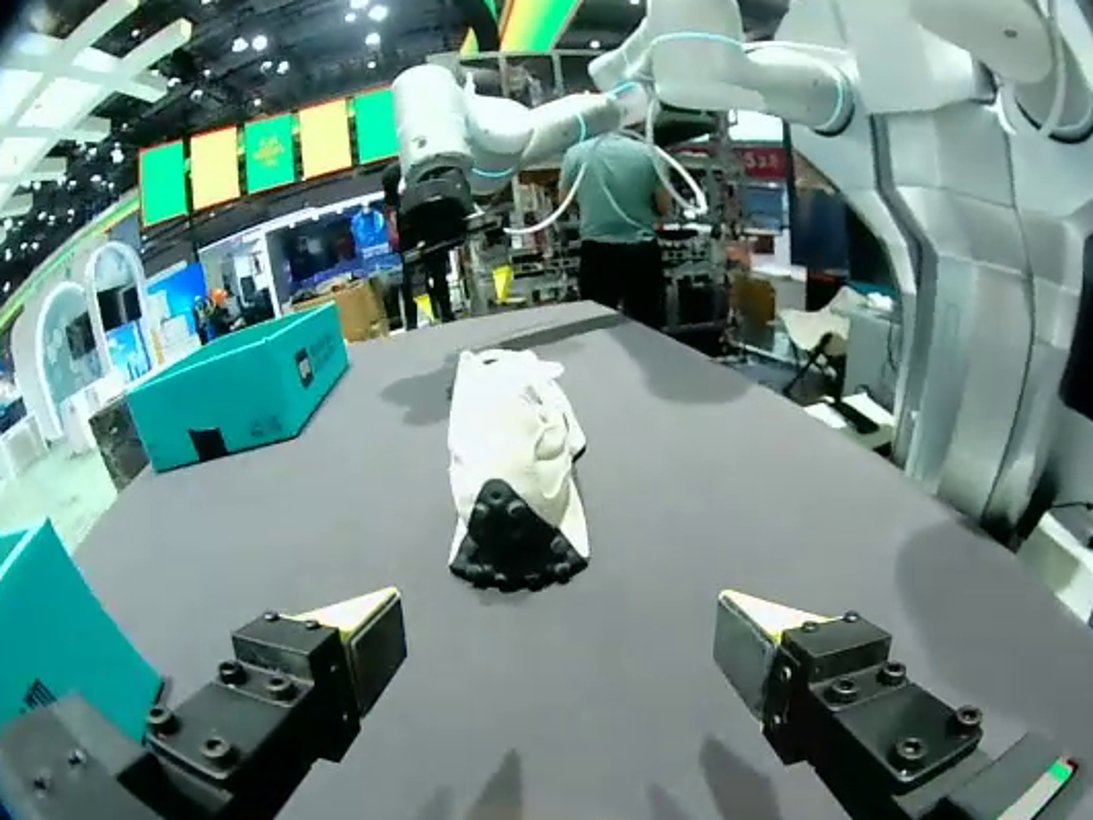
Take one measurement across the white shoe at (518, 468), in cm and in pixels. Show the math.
Physical size ≈ 7.3 cm
Edges: (451, 470), (572, 468)
Size in pixels = √((572 - 451)² + (470 - 468)²) = 121 px
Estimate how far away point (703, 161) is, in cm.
231.7
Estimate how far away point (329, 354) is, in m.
0.683
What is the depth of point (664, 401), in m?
0.502
